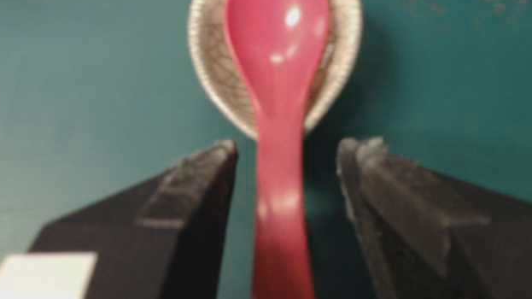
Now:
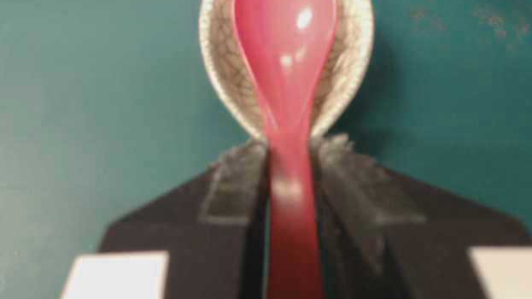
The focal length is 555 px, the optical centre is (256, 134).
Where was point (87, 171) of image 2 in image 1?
[95, 184]
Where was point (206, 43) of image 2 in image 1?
[196, 49]
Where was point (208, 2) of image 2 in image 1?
[196, 9]
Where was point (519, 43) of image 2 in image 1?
[519, 15]
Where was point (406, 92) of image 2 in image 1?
[404, 77]
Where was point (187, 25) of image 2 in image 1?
[184, 35]
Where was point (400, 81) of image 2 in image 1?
[398, 67]
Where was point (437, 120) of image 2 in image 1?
[439, 101]
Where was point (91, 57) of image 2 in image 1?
[95, 76]
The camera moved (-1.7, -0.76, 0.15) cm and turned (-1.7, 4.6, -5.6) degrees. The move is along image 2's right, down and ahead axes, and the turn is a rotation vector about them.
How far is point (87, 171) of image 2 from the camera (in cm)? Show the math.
Match in image 1: (95, 184)
Lens distortion: small
Corrected for the turn = (95, 184) rotated by (1.7, -4.6, 5.6) degrees = (42, 150)
Shift in x = 42 - 87 = -45 px
Pixels from centre = 42 - 256 = -214 px
Depth = (focal length * move right - pixels from centre * move ahead) / shift = (555 * (-1.7) - (-214) * 0.15) / (-45) = (-943.5 - (-32.1)) / (-45) = -911.4 / (-45) = 20.3 cm
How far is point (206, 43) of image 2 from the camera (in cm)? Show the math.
Match in image 1: (196, 49)
Lens distortion: small
Corrected for the turn = (196, 49) rotated by (1.7, -4.6, 5.6) degrees = (160, 23)
Shift in x = 160 - 206 = -46 px
Pixels from centre = 160 - 256 = -96 px
Depth = (focal length * move right - pixels from centre * move ahead) / shift = (555 * (-1.7) - (-96) * 0.15) / (-46) = (-943.5 - (-14.4)) / (-46) = -929.1 / (-46) = 20.2 cm
